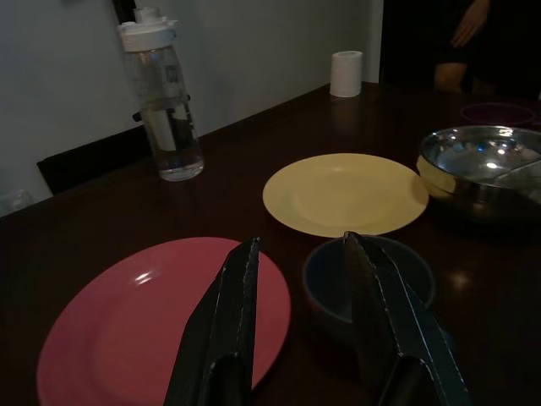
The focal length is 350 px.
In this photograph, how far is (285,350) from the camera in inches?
10.32

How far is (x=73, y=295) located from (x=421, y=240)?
0.359 meters

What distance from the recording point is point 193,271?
1.121 feet

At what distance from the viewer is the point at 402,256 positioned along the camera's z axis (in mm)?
253

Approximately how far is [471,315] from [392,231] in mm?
119

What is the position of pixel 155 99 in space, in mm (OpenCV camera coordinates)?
(-167, -136, 461)

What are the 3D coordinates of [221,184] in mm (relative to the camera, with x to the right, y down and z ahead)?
(-83, -22, 509)

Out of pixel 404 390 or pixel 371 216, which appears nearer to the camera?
pixel 404 390

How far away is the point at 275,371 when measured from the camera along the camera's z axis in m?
0.249

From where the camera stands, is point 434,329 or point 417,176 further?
point 417,176

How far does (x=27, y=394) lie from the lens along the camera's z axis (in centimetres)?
25.2

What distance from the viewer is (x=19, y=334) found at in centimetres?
29.9

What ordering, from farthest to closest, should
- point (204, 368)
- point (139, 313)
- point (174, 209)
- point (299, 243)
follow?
point (174, 209) > point (299, 243) > point (139, 313) > point (204, 368)

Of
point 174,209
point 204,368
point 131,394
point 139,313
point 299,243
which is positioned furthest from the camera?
point 174,209

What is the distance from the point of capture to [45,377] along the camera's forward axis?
0.243m

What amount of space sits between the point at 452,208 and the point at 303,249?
6.48 inches

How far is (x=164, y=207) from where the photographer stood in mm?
465

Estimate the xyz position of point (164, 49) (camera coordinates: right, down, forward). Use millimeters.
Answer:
(-147, -193, 437)

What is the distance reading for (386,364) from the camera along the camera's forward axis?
0.069 metres

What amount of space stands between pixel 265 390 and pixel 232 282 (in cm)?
19.4

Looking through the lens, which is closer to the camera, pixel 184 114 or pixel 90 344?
pixel 90 344

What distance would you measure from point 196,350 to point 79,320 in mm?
283

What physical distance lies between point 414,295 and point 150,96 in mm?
460
